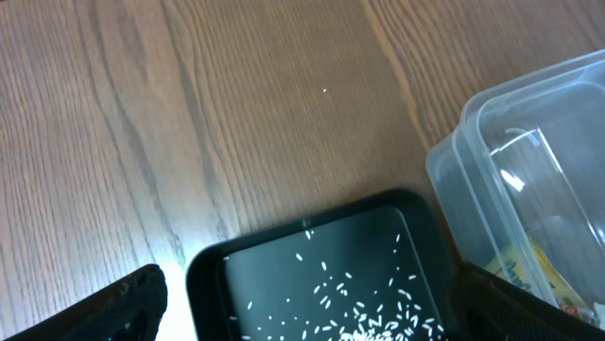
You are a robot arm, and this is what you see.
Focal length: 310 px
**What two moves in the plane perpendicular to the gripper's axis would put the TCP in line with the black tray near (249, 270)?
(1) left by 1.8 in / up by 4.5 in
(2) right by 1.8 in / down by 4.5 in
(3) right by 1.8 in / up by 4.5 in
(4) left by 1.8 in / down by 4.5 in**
(4) left by 1.8 in / down by 4.5 in

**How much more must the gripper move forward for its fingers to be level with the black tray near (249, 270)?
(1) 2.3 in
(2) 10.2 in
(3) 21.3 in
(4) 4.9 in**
(4) 4.9 in

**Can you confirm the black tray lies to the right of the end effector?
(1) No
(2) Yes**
(1) No

